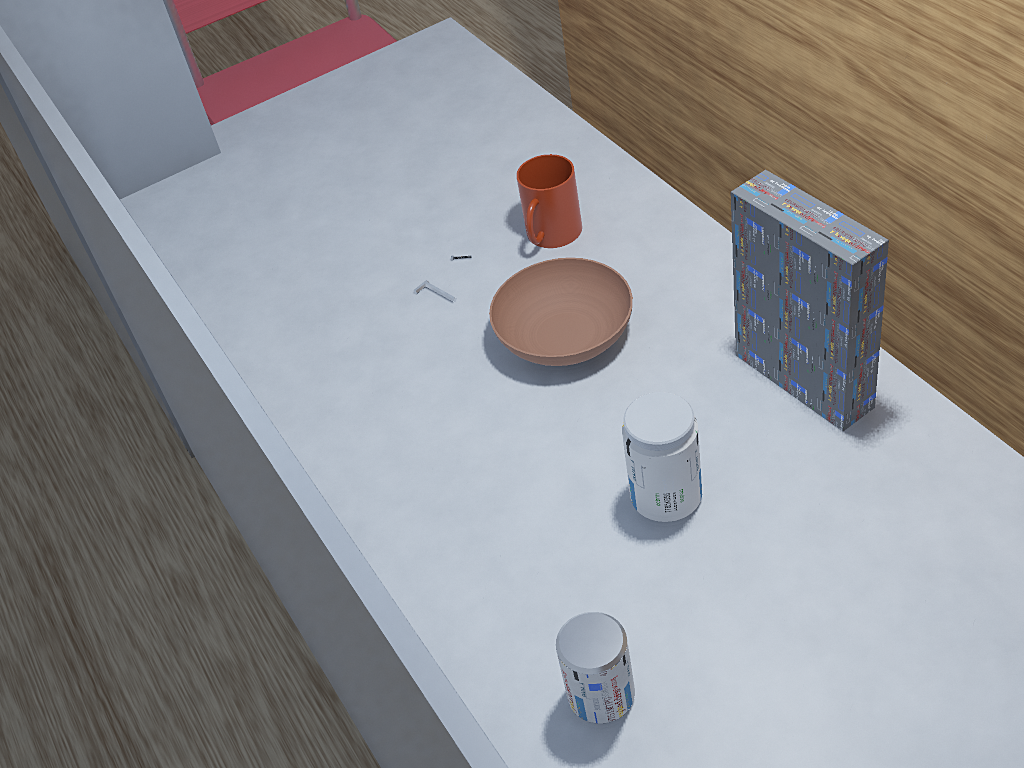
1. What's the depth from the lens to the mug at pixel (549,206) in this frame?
1.85 metres
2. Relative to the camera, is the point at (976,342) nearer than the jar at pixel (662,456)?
No
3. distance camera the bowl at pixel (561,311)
1.81 metres
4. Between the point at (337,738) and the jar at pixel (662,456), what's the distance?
0.95 metres
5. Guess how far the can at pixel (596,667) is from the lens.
1.28 metres
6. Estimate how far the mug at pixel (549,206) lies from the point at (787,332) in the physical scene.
0.45 metres
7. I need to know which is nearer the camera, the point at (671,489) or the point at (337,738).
The point at (671,489)
